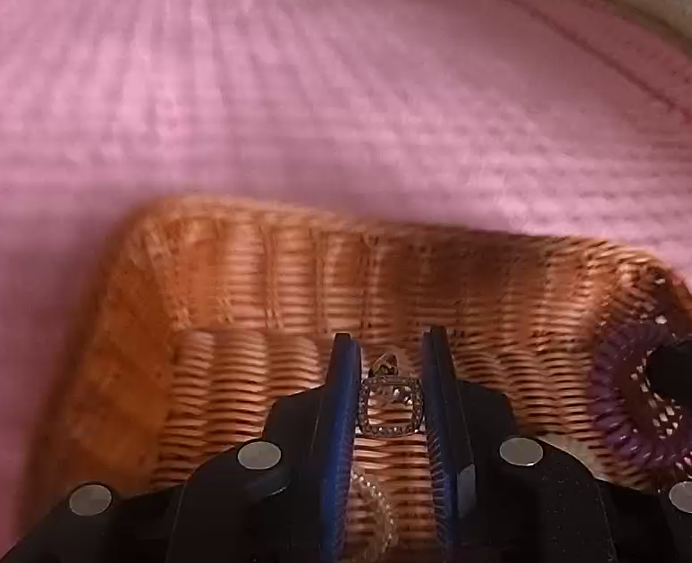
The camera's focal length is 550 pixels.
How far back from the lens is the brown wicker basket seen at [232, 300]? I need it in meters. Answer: roughly 0.267 meters
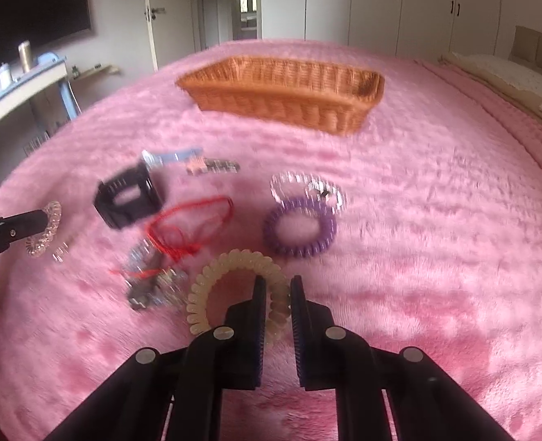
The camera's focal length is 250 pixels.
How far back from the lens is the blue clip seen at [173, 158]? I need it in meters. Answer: roughly 0.264 meters
